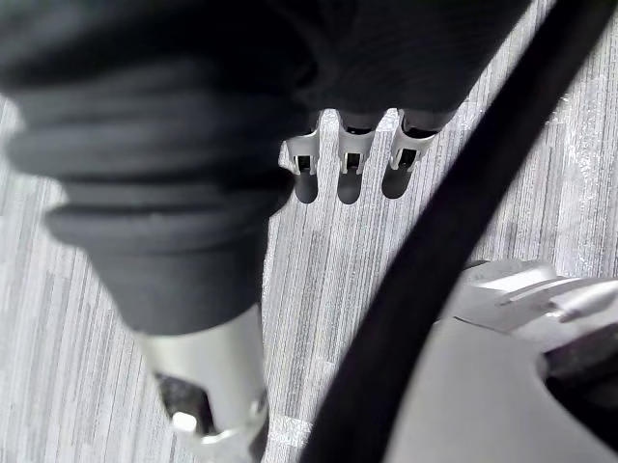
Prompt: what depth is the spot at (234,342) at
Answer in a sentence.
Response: The camera is separated from the spot at (234,342) by 6.7 centimeters.

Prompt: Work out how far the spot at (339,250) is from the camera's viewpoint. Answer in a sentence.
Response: As far as I can tell, the spot at (339,250) is 58.0 centimeters from the camera.

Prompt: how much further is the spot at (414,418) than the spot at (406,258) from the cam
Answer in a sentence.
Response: Depth-wise, the spot at (414,418) exceeds the spot at (406,258) by 5.6 centimeters.

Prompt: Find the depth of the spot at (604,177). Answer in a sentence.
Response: The distance from the camera to the spot at (604,177) is 47.2 centimeters.

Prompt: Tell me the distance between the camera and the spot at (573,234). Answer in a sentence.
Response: Measured from the camera, the spot at (573,234) is 47.9 centimeters away.

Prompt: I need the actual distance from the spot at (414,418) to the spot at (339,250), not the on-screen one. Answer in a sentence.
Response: Measured point to point, the spot at (414,418) and the spot at (339,250) are 45.9 centimeters apart.

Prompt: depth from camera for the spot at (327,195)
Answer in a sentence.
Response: In this image, the depth of the spot at (327,195) is roughly 59.0 centimeters.

